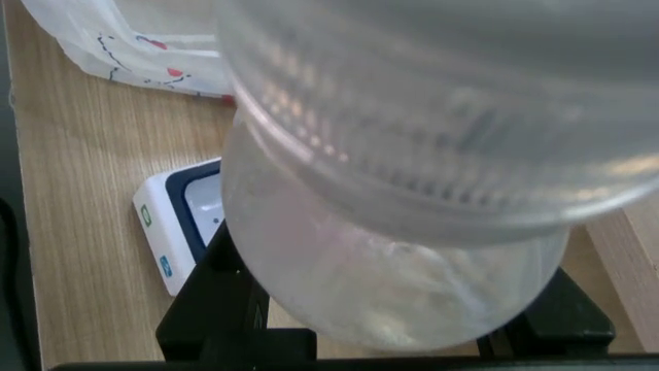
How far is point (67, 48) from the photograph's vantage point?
11.03 inches

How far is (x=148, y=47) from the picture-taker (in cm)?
30.0

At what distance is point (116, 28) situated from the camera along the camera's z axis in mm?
277
